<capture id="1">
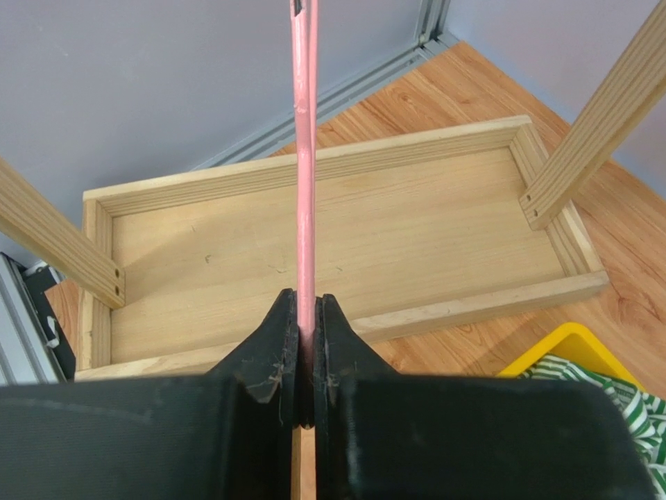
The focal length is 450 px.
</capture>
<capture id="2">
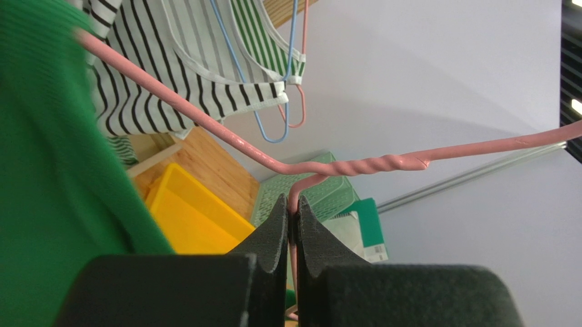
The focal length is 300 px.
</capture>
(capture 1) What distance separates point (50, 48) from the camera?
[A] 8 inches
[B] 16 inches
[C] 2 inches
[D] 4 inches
B
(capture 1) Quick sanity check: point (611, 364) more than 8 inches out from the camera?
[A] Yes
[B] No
A
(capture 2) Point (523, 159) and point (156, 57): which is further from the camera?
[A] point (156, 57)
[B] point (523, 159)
B
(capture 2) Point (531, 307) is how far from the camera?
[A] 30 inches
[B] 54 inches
A
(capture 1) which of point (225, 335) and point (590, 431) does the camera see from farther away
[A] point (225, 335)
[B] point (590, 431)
A
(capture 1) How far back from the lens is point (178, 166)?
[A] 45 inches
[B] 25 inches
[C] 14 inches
B
